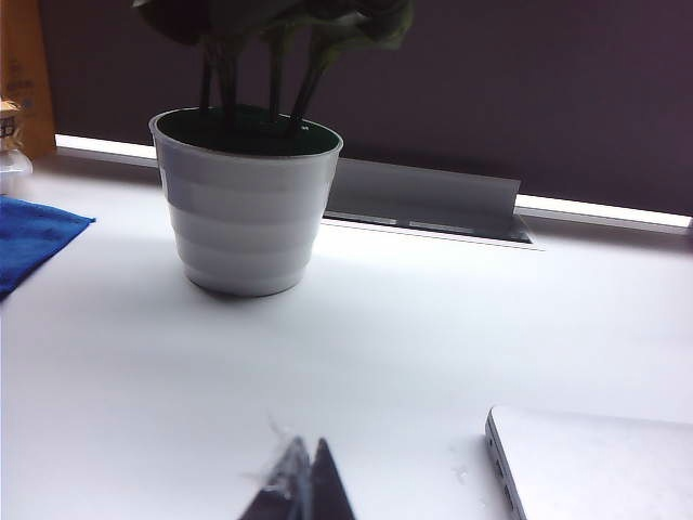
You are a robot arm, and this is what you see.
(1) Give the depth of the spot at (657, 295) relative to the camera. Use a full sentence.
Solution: The spot at (657, 295) appears at a camera distance of 55.8 cm.
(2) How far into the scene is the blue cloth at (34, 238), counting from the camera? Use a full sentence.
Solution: The blue cloth at (34, 238) lies at roughly 47.6 cm from the camera.
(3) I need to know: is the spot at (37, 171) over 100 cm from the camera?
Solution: no
